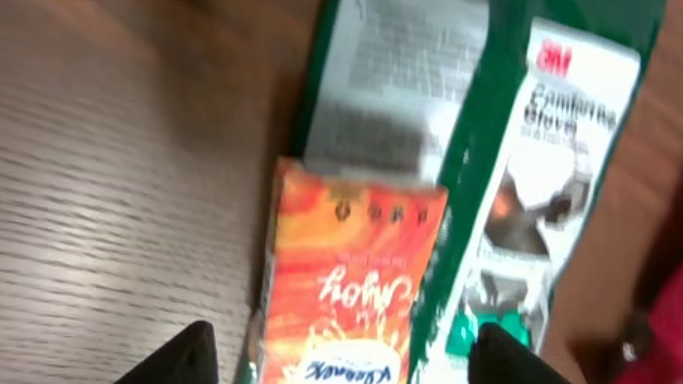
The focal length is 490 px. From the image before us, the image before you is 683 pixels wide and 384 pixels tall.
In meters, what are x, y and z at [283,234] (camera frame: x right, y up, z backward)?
(-0.016, -0.012, -0.139)

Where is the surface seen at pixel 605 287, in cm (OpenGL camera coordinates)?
(12.9, -4.6, -23.8)

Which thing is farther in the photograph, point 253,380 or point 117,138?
point 253,380

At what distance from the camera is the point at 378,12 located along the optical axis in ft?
0.512

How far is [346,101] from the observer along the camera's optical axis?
16.2 centimetres

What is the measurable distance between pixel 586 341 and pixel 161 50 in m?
0.235

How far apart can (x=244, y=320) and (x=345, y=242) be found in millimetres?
66

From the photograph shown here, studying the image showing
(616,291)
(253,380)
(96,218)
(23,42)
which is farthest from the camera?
(616,291)

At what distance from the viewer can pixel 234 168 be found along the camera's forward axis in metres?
0.166

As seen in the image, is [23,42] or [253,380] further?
[253,380]

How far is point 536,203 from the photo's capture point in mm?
189

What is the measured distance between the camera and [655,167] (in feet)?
0.731

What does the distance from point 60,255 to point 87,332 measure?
0.030 metres

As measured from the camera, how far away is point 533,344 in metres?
0.216

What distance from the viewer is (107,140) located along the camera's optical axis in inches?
5.97

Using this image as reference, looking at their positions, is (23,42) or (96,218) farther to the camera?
(96,218)

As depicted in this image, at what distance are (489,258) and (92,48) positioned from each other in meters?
0.157

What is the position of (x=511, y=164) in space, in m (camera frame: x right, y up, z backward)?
(0.063, 0.010, -0.181)

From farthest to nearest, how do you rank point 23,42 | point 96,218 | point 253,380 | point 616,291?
point 616,291 > point 253,380 > point 96,218 > point 23,42

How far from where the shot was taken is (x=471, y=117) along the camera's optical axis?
0.172m

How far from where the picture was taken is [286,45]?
0.158 meters

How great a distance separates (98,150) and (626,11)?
20.0cm

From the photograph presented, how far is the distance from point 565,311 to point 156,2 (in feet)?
0.718
